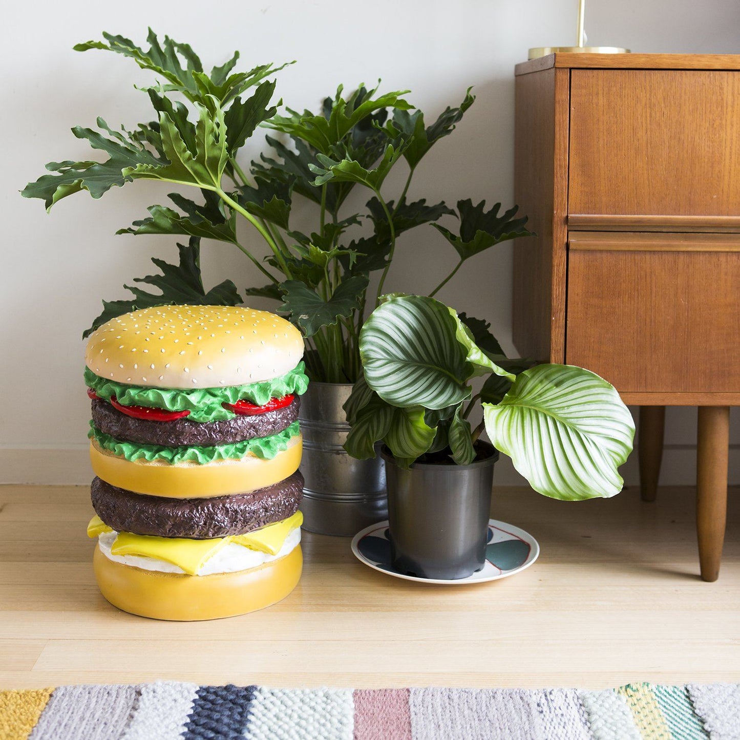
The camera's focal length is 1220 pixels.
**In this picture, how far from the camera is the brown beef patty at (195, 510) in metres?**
1.6 m.

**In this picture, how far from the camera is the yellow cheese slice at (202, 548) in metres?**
1.6 m.

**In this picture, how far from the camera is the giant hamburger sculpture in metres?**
1.6 m.

